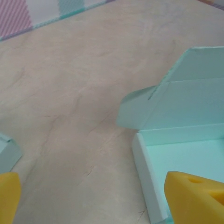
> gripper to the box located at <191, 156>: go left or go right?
Right
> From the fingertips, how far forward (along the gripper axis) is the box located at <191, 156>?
Approx. 137 mm
